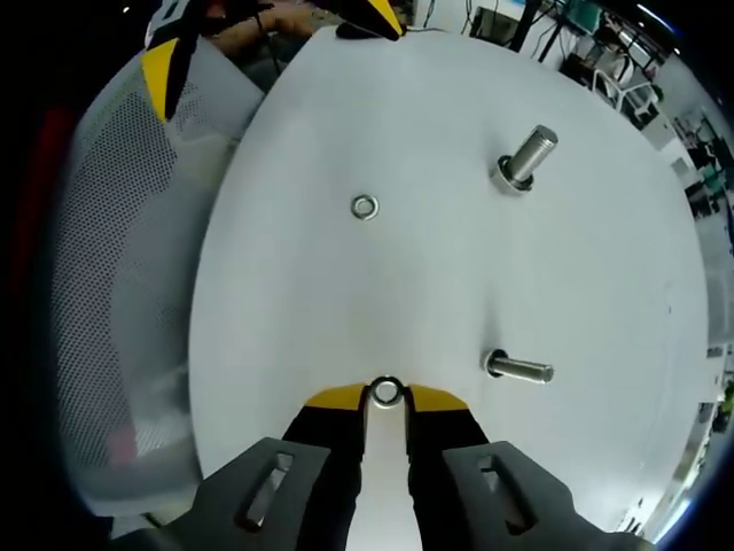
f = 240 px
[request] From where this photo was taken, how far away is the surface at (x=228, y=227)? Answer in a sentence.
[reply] The camera's distance to the surface at (x=228, y=227) comes out to 6 in.
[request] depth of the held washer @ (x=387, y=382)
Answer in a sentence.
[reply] The image puts the held washer @ (x=387, y=382) at a depth of 5 in.
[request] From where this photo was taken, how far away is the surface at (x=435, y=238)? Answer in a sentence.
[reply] The depth of the surface at (x=435, y=238) is 6 in.
